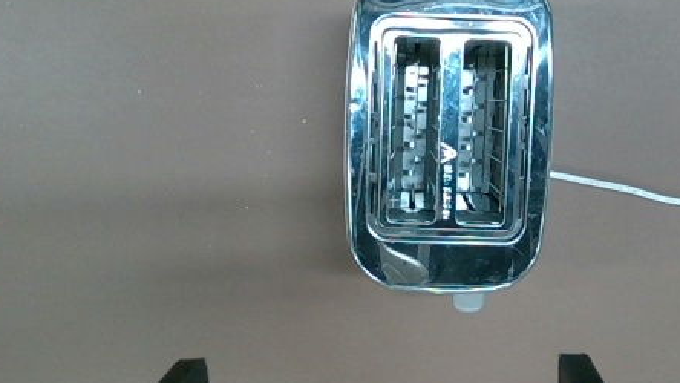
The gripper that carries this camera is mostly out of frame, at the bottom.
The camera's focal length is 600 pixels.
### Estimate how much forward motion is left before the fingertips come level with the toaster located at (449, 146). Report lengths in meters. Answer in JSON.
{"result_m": 0.286}

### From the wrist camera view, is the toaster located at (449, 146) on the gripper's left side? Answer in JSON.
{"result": false}

